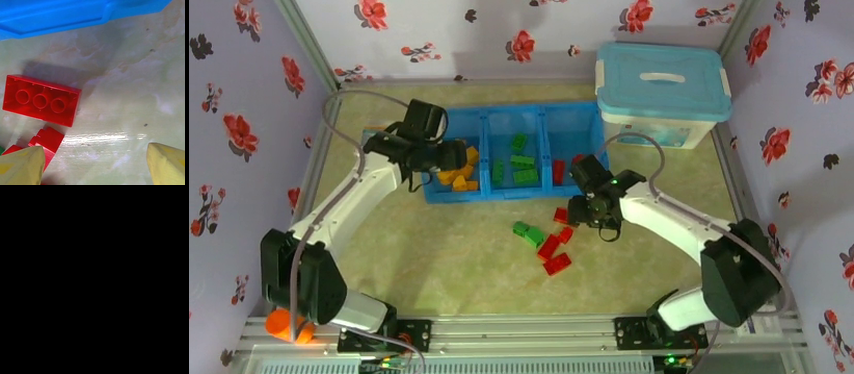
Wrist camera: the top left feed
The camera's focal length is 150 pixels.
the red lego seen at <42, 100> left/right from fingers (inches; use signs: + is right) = -2
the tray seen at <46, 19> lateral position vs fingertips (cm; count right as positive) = -3
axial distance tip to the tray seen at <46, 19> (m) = 0.04
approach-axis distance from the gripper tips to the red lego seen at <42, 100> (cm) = 5
